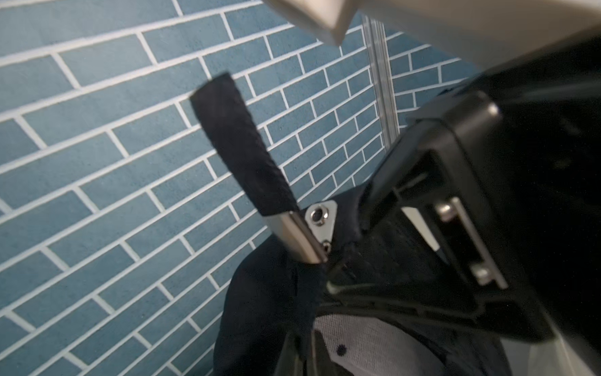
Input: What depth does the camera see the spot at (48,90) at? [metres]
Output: 0.274 m
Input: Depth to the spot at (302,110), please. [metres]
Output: 0.494 m
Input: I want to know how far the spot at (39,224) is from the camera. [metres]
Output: 0.274 m
